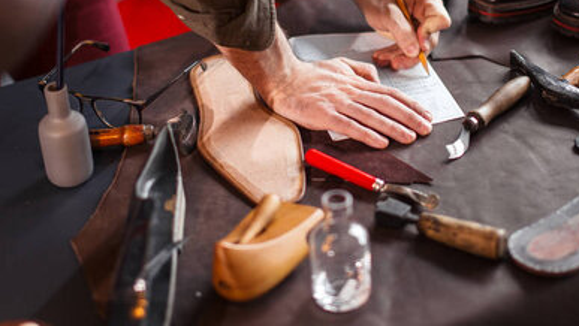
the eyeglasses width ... 0.13 meters
